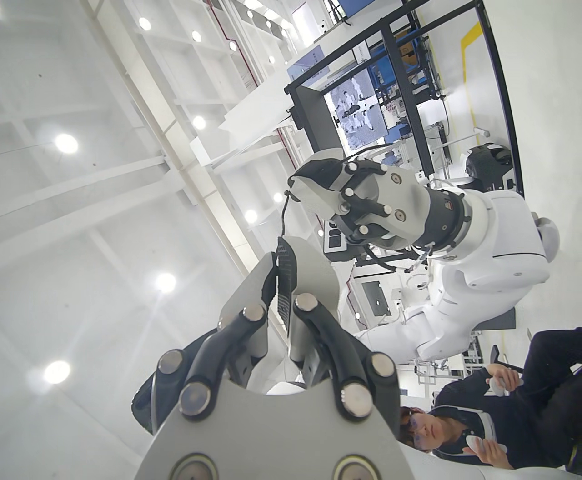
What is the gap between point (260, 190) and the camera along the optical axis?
3947 millimetres

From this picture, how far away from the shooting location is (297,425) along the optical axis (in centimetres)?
5.3

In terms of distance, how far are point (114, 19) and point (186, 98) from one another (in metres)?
1.212

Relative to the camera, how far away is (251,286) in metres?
0.098

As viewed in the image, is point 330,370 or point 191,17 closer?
point 330,370

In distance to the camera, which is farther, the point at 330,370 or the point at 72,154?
the point at 72,154

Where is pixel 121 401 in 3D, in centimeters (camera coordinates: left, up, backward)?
(172.3, -174.8, -224.3)

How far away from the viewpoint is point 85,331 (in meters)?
2.173

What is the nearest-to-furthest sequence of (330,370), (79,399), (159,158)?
(330,370)
(79,399)
(159,158)

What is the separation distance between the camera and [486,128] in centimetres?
186.1

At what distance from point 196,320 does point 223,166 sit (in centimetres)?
221.8

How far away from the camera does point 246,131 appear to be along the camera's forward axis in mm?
3057

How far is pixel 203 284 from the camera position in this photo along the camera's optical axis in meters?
3.077

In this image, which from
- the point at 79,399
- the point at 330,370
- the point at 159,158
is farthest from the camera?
the point at 159,158

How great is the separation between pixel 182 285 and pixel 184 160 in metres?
1.709

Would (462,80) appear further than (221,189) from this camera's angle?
No

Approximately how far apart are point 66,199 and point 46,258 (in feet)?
2.171

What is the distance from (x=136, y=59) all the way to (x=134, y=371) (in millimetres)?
3767

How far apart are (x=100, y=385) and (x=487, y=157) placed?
13.565ft

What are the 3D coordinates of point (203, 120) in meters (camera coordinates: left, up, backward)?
(1.170, 1.712, -3.168)

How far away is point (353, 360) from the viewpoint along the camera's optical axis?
0.066m

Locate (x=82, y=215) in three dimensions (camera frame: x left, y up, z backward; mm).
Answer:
(2199, 240, -2333)

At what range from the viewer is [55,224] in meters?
2.163
